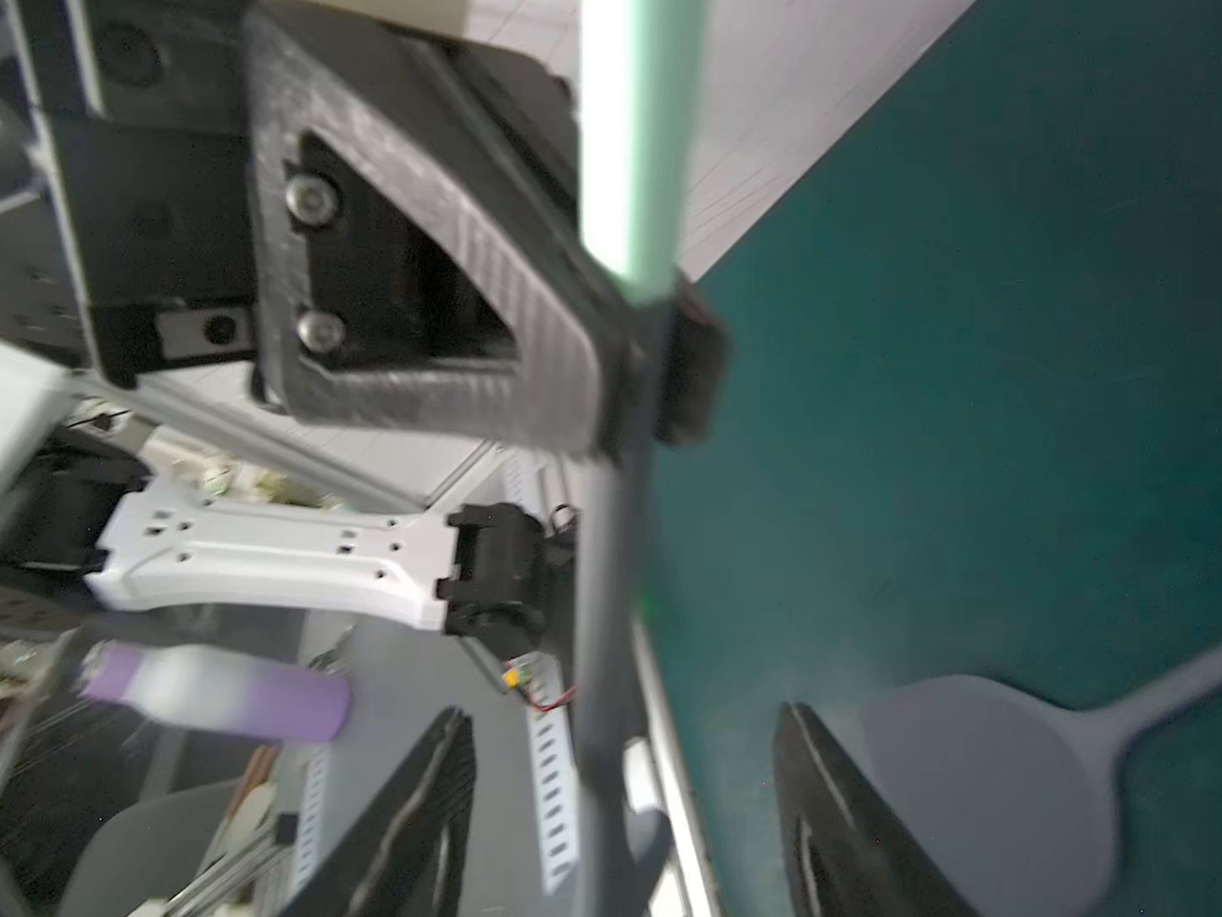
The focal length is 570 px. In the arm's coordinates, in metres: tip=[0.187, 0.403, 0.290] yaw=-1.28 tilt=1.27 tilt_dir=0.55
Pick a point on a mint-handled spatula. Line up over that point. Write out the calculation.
Mint-handled spatula: at (994, 769)
Where the gripper would land: (999, 870)
Gap right in the picture ≈ 0.013 m
Gap up in the picture ≈ 0.036 m
Picture right, in the arm's axes = (cos(yaw), sin(yaw)) = (cos(-1.28), sin(-1.28)) = (0.287, -0.958)
Picture up, in the arm's axes = (-sin(yaw), cos(yaw)) = (0.958, 0.287)
Move = gap right · picture right + gap up · picture up = 0.013 · (0.287, -0.958) + 0.036 · (0.958, 0.287) = (0.038, -0.002) m
New position = tip + move = (0.187, 0.403) + (0.038, -0.002) = (0.225, 0.401) m
Length of the move = √(0.038² + (-0.002)²) = 0.038 m
Lined up before moving (within 0.02 m)? 0.038 ≥ 0.02, so no
